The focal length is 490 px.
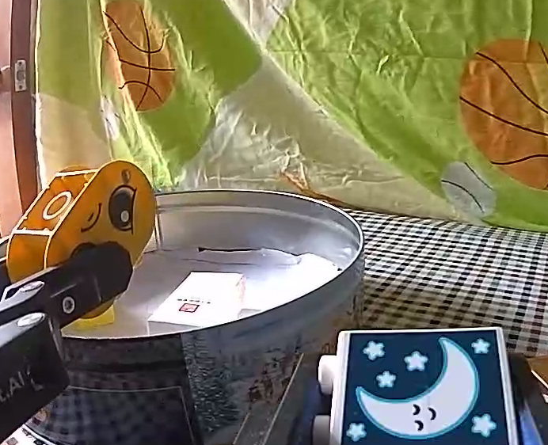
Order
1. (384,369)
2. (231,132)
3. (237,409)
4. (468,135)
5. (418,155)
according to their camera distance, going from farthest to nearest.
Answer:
1. (231,132)
2. (418,155)
3. (468,135)
4. (237,409)
5. (384,369)

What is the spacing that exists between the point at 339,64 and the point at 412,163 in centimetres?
14.1

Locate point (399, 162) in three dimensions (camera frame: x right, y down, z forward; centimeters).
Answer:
(14.2, -6.9, 54.1)

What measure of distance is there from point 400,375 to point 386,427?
1.2cm

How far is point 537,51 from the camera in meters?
0.413

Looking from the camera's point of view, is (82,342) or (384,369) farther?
(82,342)

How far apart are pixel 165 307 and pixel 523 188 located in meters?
0.387

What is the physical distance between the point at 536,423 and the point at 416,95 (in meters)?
0.460

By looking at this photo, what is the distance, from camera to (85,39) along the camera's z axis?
2.289 ft

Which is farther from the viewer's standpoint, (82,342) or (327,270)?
(327,270)

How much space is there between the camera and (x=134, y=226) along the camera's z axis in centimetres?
18.3

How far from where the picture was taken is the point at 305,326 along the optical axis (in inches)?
8.75

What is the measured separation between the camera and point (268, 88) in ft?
1.934

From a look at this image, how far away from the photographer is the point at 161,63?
63.7cm

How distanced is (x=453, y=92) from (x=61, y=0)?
24.66 inches

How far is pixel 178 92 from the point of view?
0.639 meters

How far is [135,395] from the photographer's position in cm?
19.5

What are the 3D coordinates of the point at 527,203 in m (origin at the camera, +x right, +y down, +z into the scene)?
(0.273, -0.022, 0.478)

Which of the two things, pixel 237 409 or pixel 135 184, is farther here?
pixel 237 409

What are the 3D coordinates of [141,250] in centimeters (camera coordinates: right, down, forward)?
(-5.2, 1.0, 18.6)

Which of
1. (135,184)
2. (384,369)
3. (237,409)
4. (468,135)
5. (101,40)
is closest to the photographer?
(384,369)

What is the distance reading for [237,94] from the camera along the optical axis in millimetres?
609

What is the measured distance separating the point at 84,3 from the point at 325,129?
0.460 m
